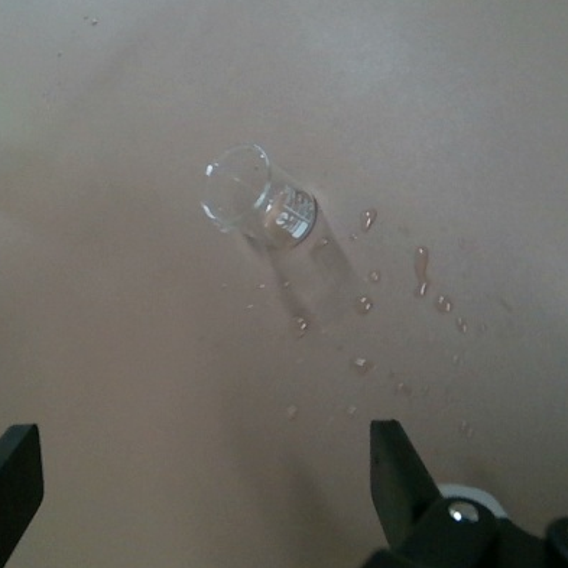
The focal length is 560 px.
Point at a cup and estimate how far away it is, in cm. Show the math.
Position in the image: (275, 216)
Edge pixels: (227, 231), (282, 172)
Span in pixels = sqrt((282 - 227)**2 + (231 - 172)**2) = 81 px
True span ~ 5.7 cm
Distance from the camera = focal length * true span / span in pixels = 560 * 5.7 / 81 = 39.4 cm
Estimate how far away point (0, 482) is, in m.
0.123
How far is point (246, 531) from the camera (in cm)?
31.6
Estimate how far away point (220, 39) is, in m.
0.469
